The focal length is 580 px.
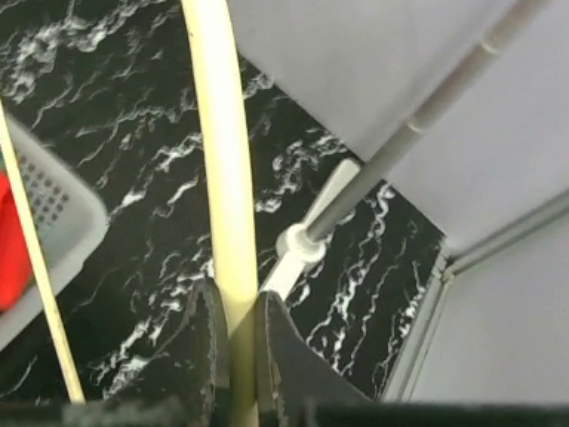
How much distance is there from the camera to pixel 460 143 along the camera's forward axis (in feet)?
2.75

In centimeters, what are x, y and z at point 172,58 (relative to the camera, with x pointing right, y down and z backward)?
(-16.0, -22.1, -82.2)

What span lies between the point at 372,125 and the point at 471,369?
37.7 cm

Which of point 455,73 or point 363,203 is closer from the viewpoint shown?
point 455,73

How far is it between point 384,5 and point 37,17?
45.1 centimetres

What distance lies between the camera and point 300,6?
820 mm

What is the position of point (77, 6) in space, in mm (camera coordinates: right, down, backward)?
(-283, -282, -777)

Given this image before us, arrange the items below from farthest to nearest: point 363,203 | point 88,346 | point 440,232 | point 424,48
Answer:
1. point 440,232
2. point 363,203
3. point 424,48
4. point 88,346

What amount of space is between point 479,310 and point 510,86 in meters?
0.30

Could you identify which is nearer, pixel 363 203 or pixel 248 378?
pixel 248 378

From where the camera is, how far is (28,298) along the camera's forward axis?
443mm

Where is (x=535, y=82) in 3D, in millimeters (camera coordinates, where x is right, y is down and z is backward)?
(313, -164, -742)

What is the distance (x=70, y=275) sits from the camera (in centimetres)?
47.4

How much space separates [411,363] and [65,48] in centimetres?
60.7

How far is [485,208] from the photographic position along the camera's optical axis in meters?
0.88

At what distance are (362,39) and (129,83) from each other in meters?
0.32

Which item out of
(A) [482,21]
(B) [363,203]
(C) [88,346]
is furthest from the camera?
(B) [363,203]

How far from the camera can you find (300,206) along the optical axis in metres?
0.80

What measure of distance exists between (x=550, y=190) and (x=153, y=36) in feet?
1.96

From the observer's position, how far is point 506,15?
1.582 ft

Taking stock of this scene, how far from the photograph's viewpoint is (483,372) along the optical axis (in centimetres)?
69.1

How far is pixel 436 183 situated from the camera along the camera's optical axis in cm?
89.5

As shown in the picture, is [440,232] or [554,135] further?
[440,232]
